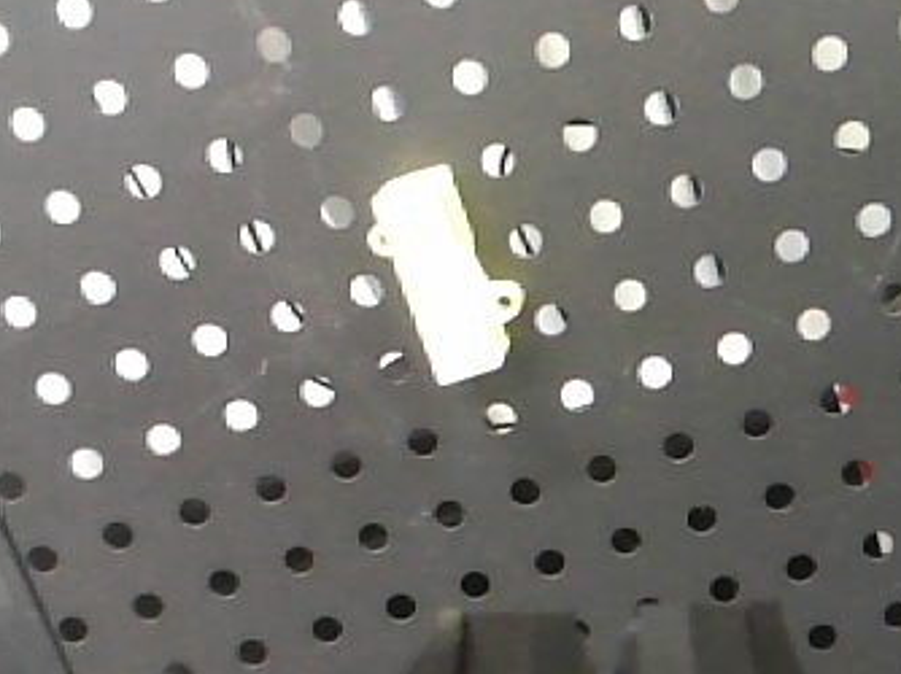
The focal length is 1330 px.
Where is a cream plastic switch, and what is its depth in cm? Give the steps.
Location: (459, 308)
Opposite edges: (401, 175), (495, 370)
Apparent size = √((495 - 401)² + (370 - 175)²) = 216 px
Actual size ≈ 3.9 cm
Depth = focal length × actual size / apparent size = 1330 × 3.9 / 216 = 24.0 cm
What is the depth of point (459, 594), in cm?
26.5
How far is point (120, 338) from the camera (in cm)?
25.1
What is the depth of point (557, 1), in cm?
23.6
